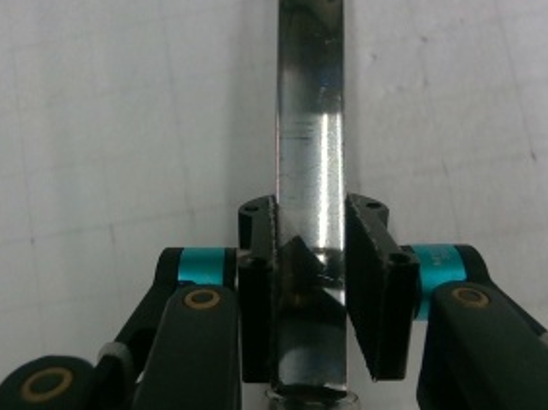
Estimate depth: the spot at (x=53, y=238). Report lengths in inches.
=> I'd estimate 5 inches.
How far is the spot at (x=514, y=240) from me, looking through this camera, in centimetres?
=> Approximately 11 centimetres.
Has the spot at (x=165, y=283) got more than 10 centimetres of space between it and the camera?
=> No
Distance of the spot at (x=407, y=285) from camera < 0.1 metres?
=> Yes
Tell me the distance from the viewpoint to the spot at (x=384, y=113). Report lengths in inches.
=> 5 inches, roughly.
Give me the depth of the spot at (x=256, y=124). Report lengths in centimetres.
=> It's roughly 12 centimetres from the lens.
